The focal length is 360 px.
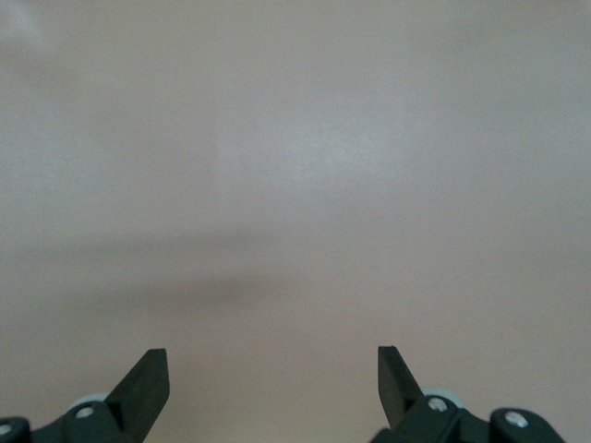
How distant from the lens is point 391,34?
24.46 inches

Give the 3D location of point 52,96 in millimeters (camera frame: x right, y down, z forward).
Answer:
(-418, -215, 602)

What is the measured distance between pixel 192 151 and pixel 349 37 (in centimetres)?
33.8

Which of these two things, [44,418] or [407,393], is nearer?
[407,393]

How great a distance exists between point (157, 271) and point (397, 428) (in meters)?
0.619

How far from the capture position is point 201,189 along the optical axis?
0.630m

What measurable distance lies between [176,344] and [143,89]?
1.504ft

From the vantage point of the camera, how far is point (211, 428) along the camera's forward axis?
2.213 feet

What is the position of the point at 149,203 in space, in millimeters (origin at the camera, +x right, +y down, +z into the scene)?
(-262, -34, 628)

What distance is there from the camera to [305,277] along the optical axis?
0.656 m

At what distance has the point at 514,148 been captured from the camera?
2.141ft

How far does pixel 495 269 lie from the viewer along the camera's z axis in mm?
674

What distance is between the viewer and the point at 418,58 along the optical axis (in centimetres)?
62.8

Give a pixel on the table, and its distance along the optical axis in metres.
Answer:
[272,368], 0.669 metres

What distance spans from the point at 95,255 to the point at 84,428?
612 millimetres

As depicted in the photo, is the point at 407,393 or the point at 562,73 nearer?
the point at 407,393

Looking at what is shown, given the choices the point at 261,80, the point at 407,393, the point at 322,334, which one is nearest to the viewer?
the point at 407,393

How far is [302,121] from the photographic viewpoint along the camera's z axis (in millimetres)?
628
